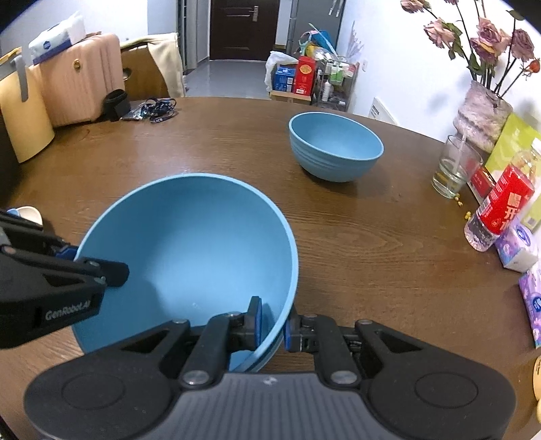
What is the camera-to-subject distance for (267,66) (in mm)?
1875

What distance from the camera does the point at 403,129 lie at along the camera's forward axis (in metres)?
0.609

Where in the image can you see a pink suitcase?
(81, 78)

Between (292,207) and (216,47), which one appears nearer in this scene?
(292,207)

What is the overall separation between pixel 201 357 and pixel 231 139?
0.452m

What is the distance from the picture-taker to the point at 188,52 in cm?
313.3

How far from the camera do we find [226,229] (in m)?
0.186

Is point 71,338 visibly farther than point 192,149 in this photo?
No

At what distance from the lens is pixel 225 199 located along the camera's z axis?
176 millimetres

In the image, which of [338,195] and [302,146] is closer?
[302,146]

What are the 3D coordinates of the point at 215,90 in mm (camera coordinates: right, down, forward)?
(-706, -1908, 2668)

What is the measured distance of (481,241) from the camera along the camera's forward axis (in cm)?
32.5

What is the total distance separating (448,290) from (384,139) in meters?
0.404

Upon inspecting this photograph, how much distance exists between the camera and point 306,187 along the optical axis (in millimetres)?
380

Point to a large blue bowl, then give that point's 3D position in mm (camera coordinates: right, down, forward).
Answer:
[182,243], at (-72, 0, 192)

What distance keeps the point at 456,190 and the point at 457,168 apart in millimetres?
48

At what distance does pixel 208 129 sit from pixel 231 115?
0.088 metres

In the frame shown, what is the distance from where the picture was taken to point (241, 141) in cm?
44.6

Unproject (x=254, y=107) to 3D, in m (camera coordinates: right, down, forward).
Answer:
(-0.045, -0.335, 0.554)
